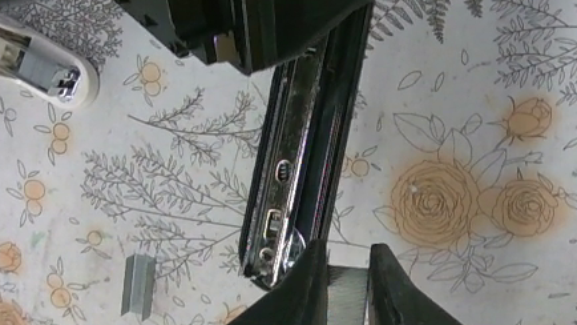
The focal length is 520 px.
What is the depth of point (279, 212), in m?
0.226
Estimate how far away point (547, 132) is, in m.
0.229
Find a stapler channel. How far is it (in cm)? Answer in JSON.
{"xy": [301, 153], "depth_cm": 22.2}
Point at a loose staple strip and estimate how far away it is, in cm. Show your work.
Pixel: (137, 285)
Edge pixels: (135, 314), (141, 254)
Size in pixels = sqrt((141 - 135)^2 + (314 - 254)^2) = 60 px
Actual size ≈ 3.3 cm
Depth = focal length * actual size / size in pixels = 520 * 3.3 / 60 = 28.6 cm
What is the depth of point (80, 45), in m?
0.264
